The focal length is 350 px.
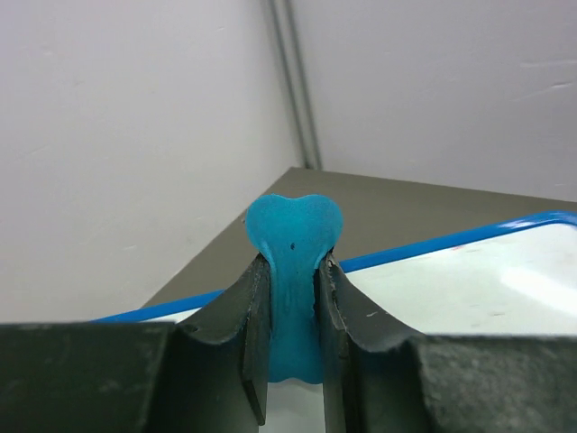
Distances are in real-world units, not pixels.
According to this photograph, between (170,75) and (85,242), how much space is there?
192 mm

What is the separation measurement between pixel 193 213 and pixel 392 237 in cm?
23.9

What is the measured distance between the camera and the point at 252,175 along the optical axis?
511mm

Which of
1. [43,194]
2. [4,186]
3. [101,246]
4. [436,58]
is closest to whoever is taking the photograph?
[4,186]

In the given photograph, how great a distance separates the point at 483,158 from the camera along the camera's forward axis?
0.448 metres

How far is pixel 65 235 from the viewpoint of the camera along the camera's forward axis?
31.6 centimetres

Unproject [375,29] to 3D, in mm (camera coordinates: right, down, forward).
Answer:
(100, -229, 426)

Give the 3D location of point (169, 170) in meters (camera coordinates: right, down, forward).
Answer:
(-0.138, -0.053, 0.394)

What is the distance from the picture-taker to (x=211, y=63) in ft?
1.359

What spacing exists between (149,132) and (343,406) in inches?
14.18

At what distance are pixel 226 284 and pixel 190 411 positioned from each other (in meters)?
0.357

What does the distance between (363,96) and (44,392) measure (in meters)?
0.505

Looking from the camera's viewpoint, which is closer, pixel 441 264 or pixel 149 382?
pixel 149 382

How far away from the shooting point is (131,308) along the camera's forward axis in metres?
0.383

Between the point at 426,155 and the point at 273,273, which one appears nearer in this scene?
the point at 273,273

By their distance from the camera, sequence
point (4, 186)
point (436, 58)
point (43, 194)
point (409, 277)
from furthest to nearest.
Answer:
1. point (436, 58)
2. point (43, 194)
3. point (4, 186)
4. point (409, 277)

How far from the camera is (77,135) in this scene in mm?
310

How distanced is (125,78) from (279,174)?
0.900ft

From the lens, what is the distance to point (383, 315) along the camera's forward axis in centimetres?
8.5

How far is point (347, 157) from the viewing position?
1.849ft

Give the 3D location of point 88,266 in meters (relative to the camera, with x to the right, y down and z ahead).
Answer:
(-0.198, 0.048, 0.339)

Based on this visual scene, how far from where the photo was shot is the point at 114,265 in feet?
1.179

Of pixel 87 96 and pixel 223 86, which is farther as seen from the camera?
pixel 223 86
